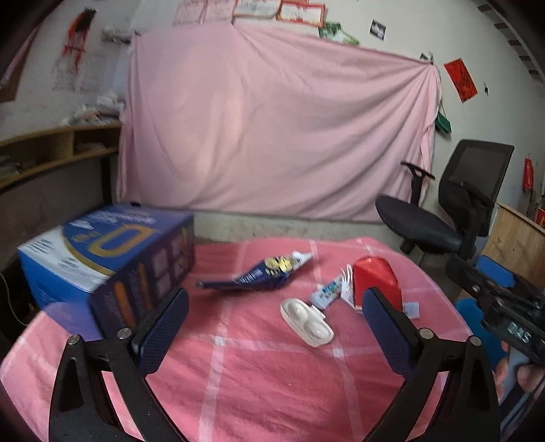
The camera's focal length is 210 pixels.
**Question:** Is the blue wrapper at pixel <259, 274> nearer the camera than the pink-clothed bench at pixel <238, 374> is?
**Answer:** no

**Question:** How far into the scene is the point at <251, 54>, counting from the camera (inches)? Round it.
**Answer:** The point at <251, 54> sits about 32 in away.

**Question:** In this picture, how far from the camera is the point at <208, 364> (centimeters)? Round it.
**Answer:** I'd estimate 13 cm.

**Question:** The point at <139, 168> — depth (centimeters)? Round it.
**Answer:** About 99 cm from the camera.

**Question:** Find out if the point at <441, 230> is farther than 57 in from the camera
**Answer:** no

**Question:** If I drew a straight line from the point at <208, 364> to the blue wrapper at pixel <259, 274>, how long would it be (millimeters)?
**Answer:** 118 mm

